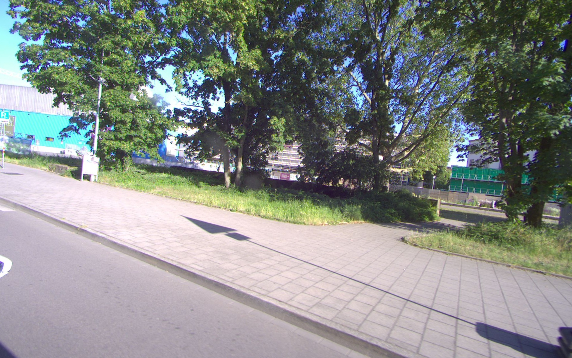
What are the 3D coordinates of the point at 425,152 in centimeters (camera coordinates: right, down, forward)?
(1381, -338, 2938)

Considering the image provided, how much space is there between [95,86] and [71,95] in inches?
51.0

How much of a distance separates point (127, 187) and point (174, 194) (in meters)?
2.67

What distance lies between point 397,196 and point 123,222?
13681mm

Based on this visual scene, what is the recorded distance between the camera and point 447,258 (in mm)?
6943

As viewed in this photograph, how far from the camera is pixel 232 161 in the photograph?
1867cm

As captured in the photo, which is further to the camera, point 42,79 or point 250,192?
point 42,79

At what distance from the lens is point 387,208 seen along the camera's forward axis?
13.2m

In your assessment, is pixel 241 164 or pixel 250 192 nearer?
pixel 250 192

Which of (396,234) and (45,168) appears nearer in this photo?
(396,234)

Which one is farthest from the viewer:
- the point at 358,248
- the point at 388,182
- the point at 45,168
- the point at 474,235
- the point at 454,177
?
the point at 454,177

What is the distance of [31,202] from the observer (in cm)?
798

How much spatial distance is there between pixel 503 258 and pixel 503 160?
4691mm

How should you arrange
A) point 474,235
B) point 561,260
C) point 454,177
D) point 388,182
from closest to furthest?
point 561,260 < point 474,235 < point 388,182 < point 454,177

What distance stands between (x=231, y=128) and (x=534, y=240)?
16775 millimetres

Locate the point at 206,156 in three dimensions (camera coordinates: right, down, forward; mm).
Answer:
(-4956, -1802, 17965)

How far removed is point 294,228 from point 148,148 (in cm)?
1292

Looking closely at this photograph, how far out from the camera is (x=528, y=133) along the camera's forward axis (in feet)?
27.1

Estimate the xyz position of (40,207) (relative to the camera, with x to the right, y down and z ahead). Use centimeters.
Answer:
(-634, 49, 754)

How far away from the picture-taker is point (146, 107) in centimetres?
1501

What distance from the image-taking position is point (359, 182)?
698 inches

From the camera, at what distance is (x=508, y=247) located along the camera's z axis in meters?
8.59

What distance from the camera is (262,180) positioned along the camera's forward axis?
64.1 ft
